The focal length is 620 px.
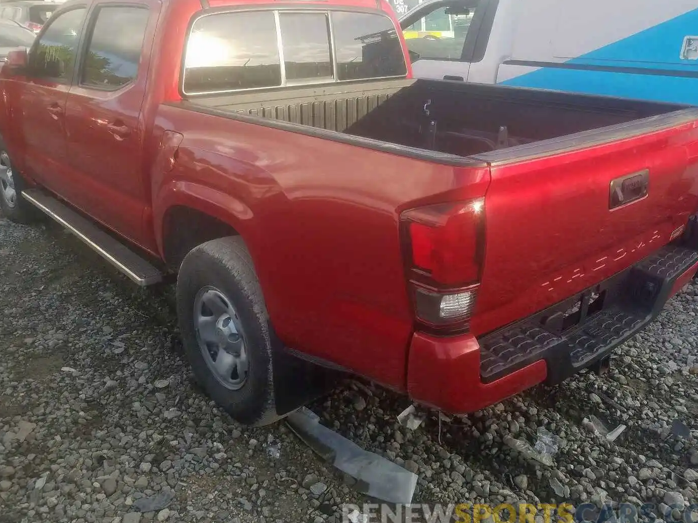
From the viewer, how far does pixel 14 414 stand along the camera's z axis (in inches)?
112

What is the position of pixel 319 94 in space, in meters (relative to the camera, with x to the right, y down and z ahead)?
(-0.17, -0.97, 3.55)

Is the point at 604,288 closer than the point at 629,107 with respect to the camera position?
Yes

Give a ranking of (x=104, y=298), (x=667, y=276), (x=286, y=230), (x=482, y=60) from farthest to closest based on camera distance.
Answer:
(x=482, y=60)
(x=104, y=298)
(x=667, y=276)
(x=286, y=230)

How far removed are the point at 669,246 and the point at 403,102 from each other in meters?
1.84

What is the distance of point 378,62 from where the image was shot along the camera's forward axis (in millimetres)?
3928

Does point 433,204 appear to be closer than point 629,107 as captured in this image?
Yes

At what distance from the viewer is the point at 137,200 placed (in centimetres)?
318

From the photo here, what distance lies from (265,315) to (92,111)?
5.78 feet

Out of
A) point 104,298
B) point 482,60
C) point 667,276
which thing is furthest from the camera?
point 482,60

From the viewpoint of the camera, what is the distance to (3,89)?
14.7 ft

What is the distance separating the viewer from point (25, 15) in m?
15.3

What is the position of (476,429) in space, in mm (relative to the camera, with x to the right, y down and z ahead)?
(569, 752, 2765)

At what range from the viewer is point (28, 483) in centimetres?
245

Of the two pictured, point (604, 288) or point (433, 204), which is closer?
point (433, 204)

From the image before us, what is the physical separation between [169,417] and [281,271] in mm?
1084

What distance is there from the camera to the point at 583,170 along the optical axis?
6.60ft

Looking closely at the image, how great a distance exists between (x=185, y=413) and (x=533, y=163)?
1.96 meters

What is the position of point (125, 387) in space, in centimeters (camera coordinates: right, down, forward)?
(-111, 62, 307)

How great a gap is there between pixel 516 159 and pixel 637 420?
1688 mm

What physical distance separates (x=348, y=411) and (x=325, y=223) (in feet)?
3.91

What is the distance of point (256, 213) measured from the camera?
2.29 m

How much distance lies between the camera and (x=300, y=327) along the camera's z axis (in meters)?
2.27
